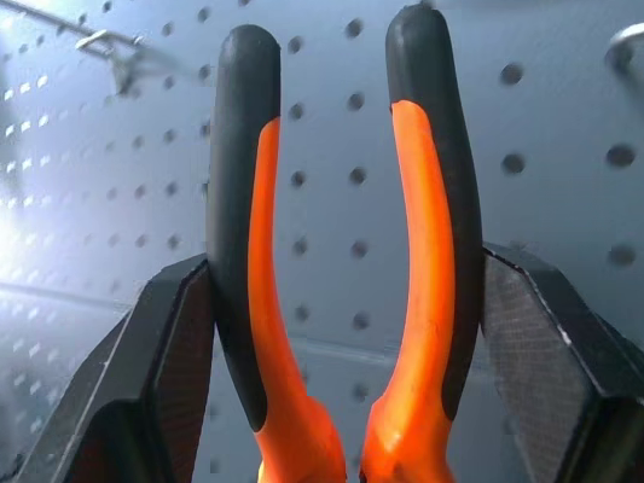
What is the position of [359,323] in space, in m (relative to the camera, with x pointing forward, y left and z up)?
(0.163, -0.012, -0.027)

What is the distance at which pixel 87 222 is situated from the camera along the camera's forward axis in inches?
9.78

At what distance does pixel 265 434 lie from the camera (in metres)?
0.087

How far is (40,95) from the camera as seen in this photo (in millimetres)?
271

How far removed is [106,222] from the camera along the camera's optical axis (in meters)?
0.238

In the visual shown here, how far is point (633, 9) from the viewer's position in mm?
120

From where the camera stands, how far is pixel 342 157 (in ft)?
0.538

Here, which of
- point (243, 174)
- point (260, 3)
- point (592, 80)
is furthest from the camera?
point (260, 3)

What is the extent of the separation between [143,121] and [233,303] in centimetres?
16.7

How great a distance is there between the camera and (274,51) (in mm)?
88

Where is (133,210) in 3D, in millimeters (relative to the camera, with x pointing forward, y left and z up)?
(226, 91, 15)

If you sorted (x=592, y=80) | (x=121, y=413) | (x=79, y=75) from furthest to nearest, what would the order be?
1. (x=79, y=75)
2. (x=592, y=80)
3. (x=121, y=413)

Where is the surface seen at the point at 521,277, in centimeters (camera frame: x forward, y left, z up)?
(7.9, -3.2, -0.6)

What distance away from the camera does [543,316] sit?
0.238 ft

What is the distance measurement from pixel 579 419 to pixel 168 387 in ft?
0.183

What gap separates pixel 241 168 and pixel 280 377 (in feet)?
0.125

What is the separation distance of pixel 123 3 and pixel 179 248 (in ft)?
0.414

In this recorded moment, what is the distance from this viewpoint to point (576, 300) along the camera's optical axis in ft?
0.243

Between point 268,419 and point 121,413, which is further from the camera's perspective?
point 268,419

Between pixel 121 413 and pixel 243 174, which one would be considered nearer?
pixel 121 413

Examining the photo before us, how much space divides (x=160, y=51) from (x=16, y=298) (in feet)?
0.650

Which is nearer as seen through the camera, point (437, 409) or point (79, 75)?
point (437, 409)

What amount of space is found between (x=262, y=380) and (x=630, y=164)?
0.106 metres
